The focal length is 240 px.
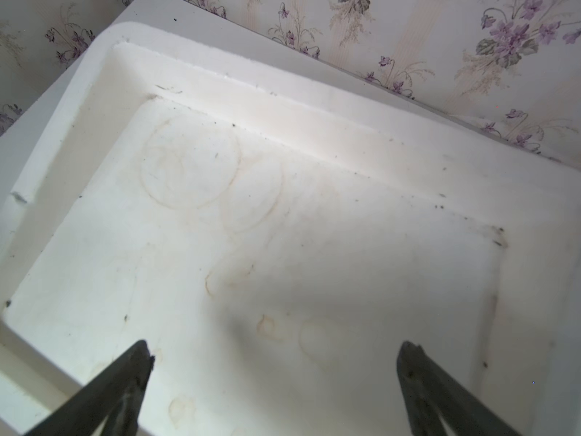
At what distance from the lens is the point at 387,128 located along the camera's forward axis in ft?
0.406

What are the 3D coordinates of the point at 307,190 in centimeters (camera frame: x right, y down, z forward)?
(0.9, -1.5, 14.6)

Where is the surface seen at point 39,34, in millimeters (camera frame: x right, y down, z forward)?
(-512, -347, 450)

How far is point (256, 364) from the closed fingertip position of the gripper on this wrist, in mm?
33

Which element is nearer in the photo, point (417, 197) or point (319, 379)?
point (319, 379)

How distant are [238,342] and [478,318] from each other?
12.1 centimetres

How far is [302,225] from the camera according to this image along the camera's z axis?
5.51 inches

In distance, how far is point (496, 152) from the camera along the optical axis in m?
0.123

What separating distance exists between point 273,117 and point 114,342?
14.2cm

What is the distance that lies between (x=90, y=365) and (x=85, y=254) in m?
0.055

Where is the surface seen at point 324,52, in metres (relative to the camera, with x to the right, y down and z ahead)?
(0.066, -0.313, 0.502)

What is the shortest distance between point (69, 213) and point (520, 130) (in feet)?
2.179

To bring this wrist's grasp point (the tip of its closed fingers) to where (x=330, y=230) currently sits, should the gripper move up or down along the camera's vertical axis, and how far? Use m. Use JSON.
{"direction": "up", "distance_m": 0.044}

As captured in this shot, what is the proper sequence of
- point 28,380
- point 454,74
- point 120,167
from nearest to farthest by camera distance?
point 28,380, point 120,167, point 454,74

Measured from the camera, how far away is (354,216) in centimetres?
14.2

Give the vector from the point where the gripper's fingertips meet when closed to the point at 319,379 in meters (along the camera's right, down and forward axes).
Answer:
(0.021, 0.023, 0.025)

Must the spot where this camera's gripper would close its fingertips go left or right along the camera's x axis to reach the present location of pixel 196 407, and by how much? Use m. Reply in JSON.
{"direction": "left", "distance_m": 0.038}

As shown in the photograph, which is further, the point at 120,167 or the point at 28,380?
the point at 120,167

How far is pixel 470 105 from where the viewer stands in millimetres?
483

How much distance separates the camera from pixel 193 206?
0.140 metres

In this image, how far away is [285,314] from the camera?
0.127 meters

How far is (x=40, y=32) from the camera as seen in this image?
45.1 centimetres

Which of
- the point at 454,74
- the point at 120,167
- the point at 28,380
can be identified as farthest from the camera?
the point at 454,74

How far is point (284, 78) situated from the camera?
129 millimetres

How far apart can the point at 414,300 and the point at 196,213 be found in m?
0.126

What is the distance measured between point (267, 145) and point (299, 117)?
0.028 meters

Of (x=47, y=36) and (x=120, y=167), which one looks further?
(x=47, y=36)
